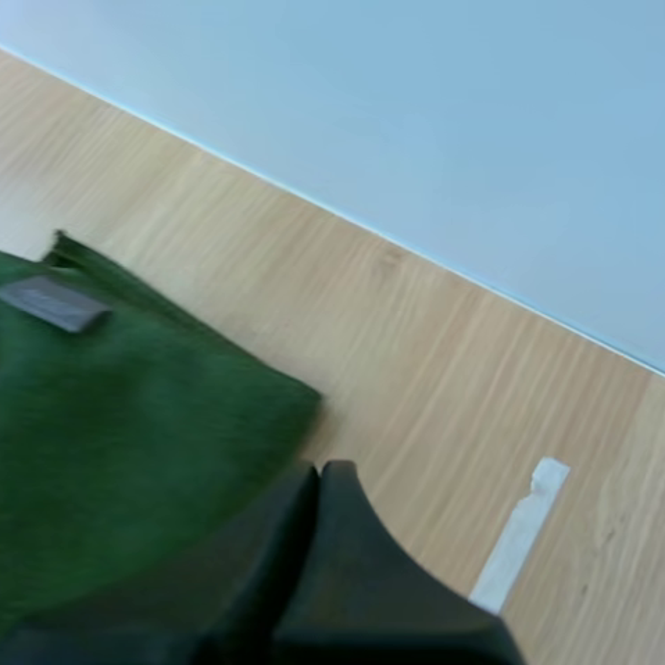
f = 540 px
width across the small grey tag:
1.9 cm
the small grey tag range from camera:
25.0 cm
